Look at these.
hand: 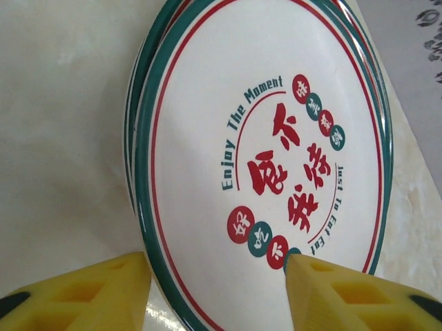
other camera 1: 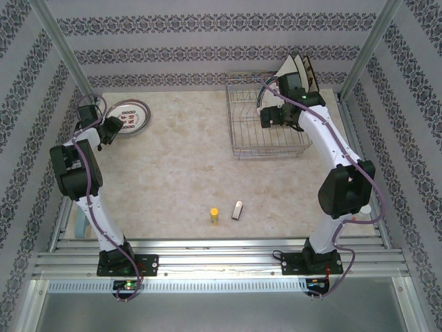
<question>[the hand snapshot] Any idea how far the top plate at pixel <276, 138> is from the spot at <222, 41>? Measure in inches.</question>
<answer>2.2</answer>
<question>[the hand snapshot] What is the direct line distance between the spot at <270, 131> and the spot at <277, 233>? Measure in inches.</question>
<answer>2.1</answer>
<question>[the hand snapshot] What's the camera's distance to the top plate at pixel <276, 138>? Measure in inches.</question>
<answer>5.6</answer>
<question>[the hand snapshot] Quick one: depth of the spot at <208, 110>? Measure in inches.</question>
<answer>4.6</answer>
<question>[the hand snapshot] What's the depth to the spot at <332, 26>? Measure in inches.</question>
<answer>6.4</answer>
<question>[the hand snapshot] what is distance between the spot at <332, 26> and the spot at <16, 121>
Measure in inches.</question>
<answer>6.7</answer>
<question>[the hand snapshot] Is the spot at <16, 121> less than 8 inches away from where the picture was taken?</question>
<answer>yes</answer>
